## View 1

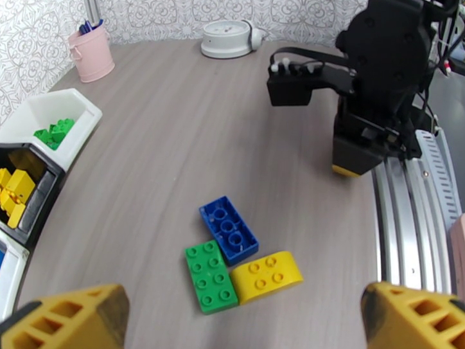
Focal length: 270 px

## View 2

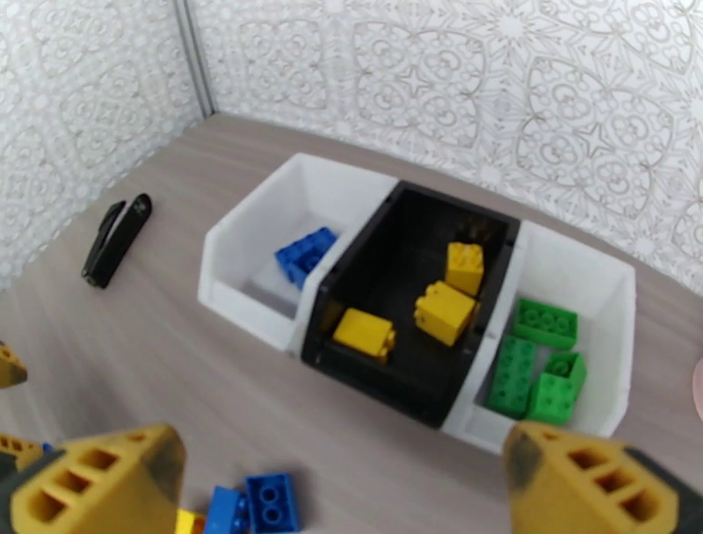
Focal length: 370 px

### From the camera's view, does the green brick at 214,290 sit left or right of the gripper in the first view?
left

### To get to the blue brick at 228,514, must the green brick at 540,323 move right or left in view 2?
left

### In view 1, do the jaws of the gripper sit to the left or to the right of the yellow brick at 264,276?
left

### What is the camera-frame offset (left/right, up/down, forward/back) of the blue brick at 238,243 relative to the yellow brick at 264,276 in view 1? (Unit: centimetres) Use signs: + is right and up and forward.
[-2.3, 2.5, 2.0]

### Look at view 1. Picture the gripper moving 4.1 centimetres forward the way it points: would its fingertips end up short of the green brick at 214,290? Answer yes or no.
yes

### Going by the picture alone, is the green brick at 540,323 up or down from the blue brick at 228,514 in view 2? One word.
up

